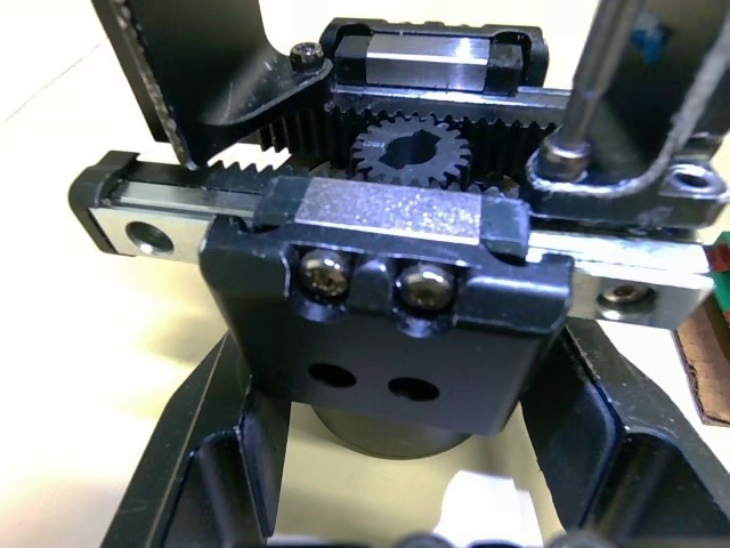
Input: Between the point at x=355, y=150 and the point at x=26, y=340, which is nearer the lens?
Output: point at x=355, y=150
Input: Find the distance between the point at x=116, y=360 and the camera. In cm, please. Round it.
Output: 11
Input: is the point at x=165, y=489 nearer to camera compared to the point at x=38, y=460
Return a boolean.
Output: true
